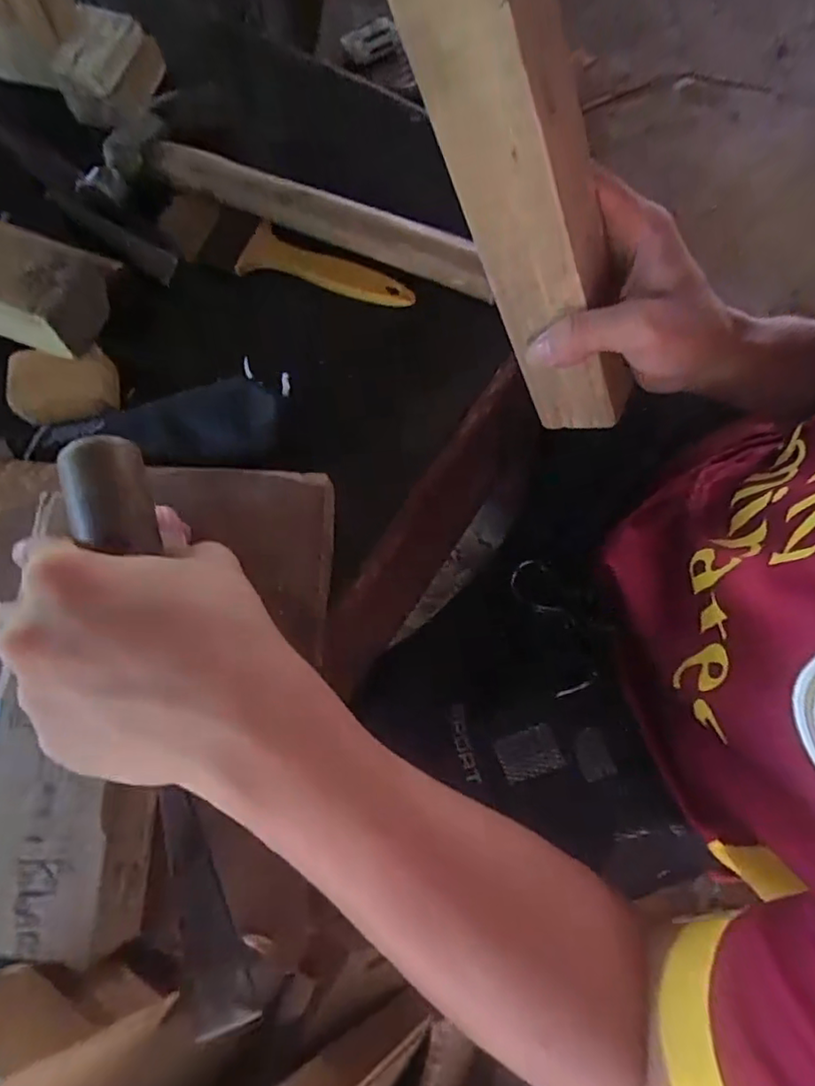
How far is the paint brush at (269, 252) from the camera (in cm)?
38.9
